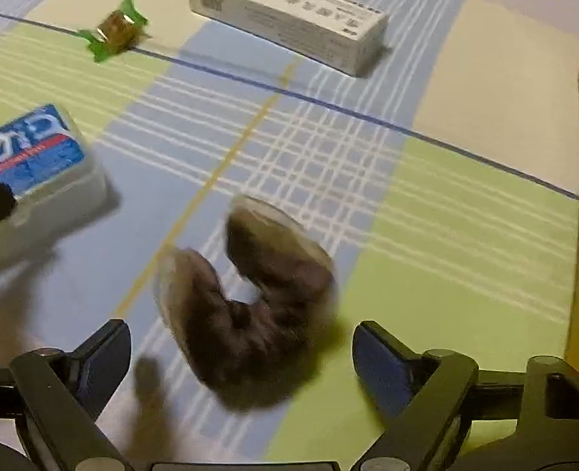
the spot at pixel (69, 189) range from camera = 19.3 cm
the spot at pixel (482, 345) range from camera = 18.4 cm
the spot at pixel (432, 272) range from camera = 20.2 cm
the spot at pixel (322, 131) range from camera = 24.4 cm
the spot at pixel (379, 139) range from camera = 24.2 cm
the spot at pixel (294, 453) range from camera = 15.9 cm
